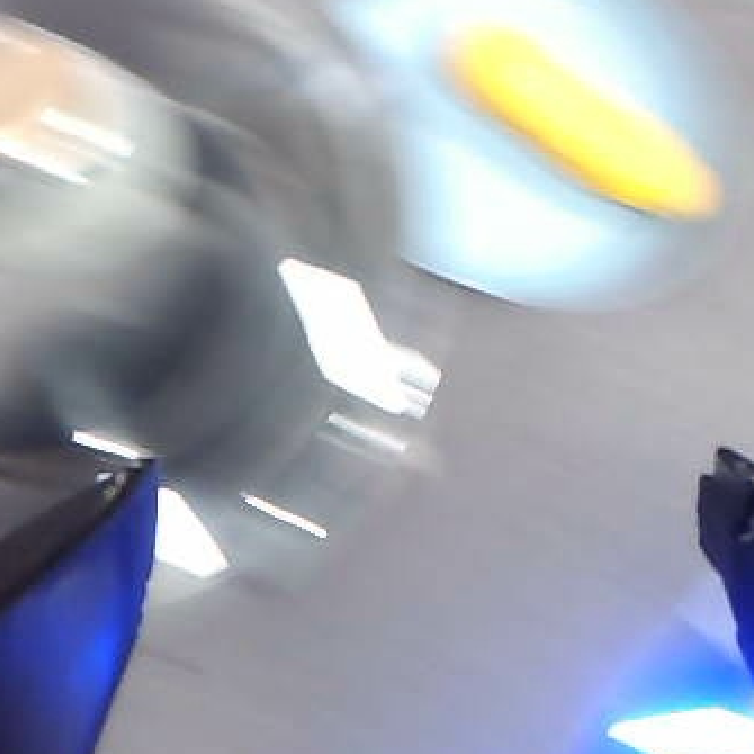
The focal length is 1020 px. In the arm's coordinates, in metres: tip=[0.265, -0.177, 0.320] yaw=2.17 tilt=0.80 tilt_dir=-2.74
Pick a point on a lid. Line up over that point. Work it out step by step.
Lid: pixel (34, 190)
Where the gripper would land: (289, 673)
Offset right in the picture: about -0.086 m
Offset up in the picture: about 0.116 m
Picture right, in the arm's axes = (cos(yaw), sin(yaw)) = (cos(2.17), sin(2.17)) = (-0.564, 0.826)
Picture up, in the arm's axes = (-sin(yaw), cos(yaw)) = (-0.826, -0.564)
Move = offset right * picture right + offset up * picture up = -0.086 * (-0.564, 0.826) + 0.116 * (-0.826, -0.564) = (-0.047, -0.136) m
Target = tip + move = (0.265, -0.177) + (-0.047, -0.136) = (0.218, -0.313) m
Distance to move = sqrt((-0.047)^2 + (-0.136)^2) = 0.144 m
Lined up already (within 0.02 m)? 0.144 >= 0.02, so no
